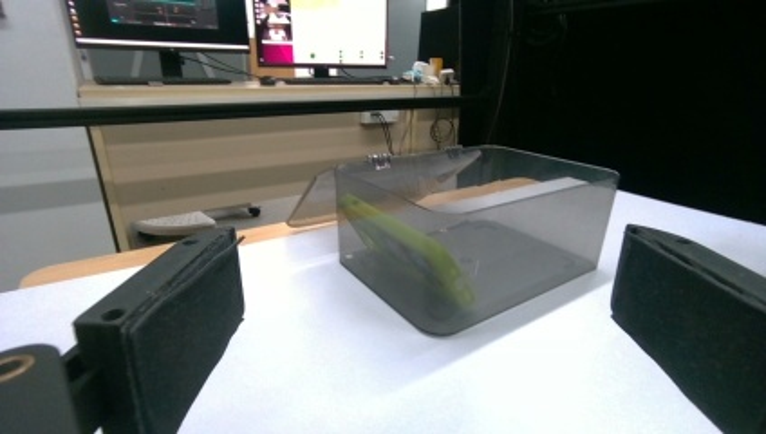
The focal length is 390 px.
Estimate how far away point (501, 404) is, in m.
0.233
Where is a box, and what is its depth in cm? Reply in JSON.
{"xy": [532, 225], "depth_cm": 30.2}
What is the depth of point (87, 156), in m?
1.142
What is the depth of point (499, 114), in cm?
154.1
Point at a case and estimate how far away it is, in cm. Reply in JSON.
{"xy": [407, 246], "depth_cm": 28.6}
